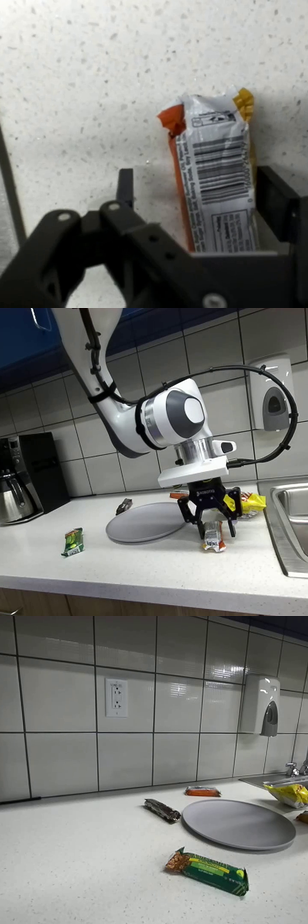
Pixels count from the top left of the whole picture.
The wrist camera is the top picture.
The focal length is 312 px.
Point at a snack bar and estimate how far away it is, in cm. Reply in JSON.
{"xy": [219, 171], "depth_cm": 15.1}
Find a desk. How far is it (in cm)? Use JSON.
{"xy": [65, 77], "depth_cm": 17.2}
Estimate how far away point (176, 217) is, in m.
0.189
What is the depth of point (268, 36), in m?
0.156
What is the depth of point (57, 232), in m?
0.107
